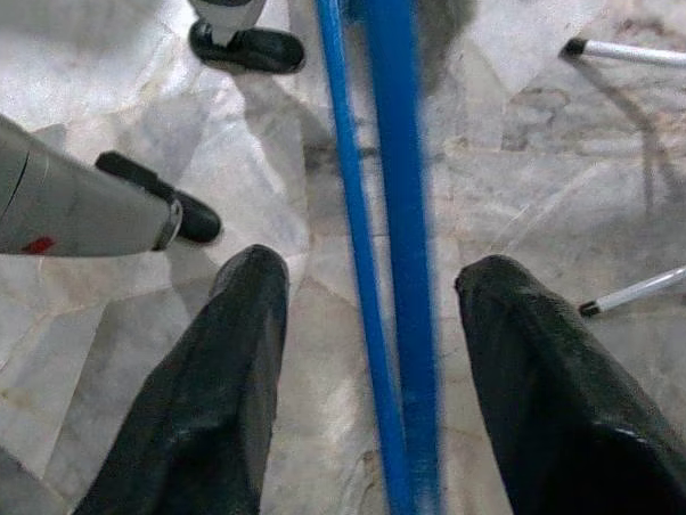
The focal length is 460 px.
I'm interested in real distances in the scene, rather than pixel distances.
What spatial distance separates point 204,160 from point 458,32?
0.50 metres

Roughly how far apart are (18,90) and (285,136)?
1.463 ft

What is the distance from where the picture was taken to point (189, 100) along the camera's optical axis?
0.77 meters

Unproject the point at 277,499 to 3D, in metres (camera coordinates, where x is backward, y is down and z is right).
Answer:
(-0.825, 0.434, -0.118)

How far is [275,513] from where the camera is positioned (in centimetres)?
82.6

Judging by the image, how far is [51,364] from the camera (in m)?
0.77

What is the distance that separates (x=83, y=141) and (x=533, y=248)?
2.665 feet

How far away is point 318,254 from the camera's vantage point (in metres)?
0.81

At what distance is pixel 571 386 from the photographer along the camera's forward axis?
0.06 metres

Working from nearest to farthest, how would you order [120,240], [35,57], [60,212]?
[60,212] < [120,240] < [35,57]

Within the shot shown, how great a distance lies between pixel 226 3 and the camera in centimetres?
56.6

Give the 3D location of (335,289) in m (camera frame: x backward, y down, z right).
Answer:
(-0.816, 0.058, -0.014)

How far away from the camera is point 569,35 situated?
2.780 ft

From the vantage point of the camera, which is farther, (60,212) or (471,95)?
(471,95)

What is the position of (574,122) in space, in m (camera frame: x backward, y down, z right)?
(-0.857, -0.249, 0.428)

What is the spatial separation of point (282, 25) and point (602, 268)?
28.76 inches

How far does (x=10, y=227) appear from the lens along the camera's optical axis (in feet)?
0.88

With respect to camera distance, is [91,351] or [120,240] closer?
[120,240]

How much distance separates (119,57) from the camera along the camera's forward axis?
30.08 inches

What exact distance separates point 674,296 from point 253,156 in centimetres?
83.4

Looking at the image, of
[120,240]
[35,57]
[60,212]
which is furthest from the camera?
[35,57]

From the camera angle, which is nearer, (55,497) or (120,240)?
(120,240)

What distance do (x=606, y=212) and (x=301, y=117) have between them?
0.59 metres
